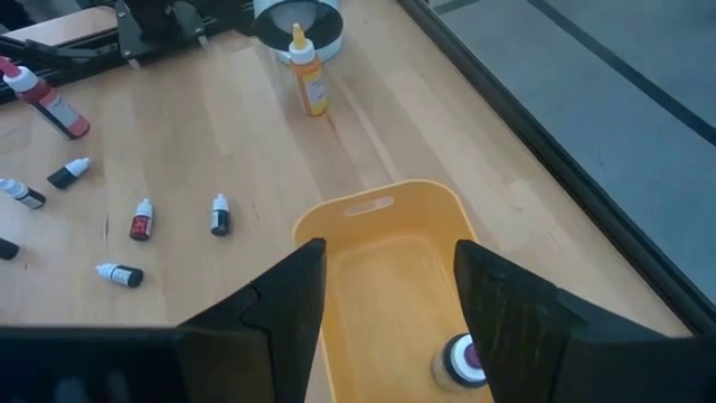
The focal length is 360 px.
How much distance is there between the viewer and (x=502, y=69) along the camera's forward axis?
171.2 centimetres

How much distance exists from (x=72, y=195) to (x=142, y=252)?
0.454 feet

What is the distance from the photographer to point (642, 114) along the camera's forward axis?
4.970 feet

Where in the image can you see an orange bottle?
[310, 72]

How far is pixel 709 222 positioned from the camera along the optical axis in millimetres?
1258

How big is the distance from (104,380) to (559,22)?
230.3cm

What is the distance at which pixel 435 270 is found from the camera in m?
0.354

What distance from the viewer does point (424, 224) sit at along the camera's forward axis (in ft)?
1.173

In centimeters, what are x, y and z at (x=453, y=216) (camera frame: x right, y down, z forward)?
(8.3, 1.4, 31.1)

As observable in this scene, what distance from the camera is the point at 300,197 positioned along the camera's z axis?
41.0 cm

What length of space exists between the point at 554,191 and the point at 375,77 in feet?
0.883

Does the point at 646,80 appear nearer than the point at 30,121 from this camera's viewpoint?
No

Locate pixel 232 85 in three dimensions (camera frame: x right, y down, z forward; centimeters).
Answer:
(-17.7, -16.3, 51.3)

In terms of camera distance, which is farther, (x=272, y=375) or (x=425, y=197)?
(x=425, y=197)

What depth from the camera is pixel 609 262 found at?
34.6 centimetres

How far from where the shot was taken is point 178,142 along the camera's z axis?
46.7 cm

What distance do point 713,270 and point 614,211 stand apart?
1.252 m

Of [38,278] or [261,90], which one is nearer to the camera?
[38,278]
